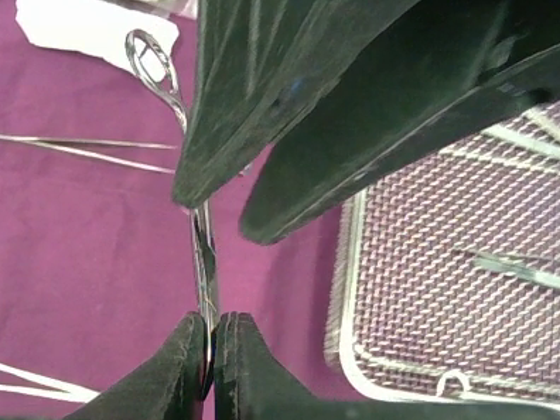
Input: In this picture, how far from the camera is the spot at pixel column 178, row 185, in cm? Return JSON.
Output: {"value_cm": 14.5}
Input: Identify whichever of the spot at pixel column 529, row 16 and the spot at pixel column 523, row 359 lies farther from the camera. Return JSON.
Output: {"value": "spot at pixel column 523, row 359"}
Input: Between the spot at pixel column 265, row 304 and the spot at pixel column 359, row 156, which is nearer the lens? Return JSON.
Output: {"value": "spot at pixel column 359, row 156"}
